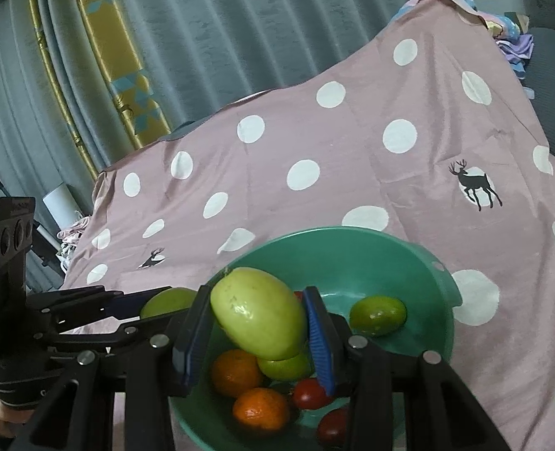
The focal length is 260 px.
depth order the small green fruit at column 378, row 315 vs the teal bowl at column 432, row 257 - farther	the small green fruit
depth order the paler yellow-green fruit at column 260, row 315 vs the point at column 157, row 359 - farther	the paler yellow-green fruit at column 260, row 315
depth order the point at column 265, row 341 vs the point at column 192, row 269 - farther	the point at column 192, row 269
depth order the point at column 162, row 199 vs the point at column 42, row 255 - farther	the point at column 42, row 255
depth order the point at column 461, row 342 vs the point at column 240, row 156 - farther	the point at column 240, row 156
